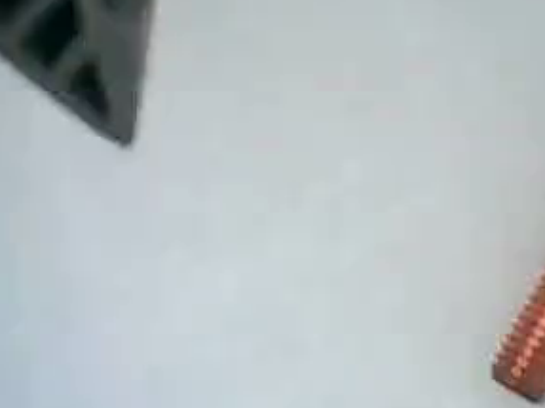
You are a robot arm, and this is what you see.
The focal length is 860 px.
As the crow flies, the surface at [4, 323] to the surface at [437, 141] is 5.4 inches.
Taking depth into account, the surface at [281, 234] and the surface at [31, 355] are 3.3 inches apart.
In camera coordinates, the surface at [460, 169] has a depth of 9.9 inches.
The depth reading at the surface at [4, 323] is 10.1 inches.
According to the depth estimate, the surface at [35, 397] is 10.1 inches from the camera.
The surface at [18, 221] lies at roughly 9.9 inches from the camera.
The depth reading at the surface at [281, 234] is 10.0 inches.
